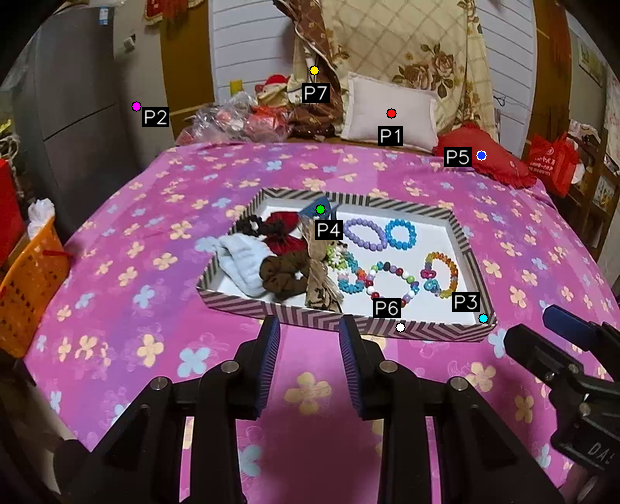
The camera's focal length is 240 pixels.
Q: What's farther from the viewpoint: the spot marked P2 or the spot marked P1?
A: spot marked P2
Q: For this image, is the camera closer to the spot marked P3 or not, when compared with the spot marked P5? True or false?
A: true
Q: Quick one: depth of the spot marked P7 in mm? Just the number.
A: 750
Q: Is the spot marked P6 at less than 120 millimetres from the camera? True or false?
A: false
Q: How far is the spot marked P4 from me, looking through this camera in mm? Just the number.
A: 326
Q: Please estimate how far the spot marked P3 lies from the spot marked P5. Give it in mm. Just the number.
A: 710
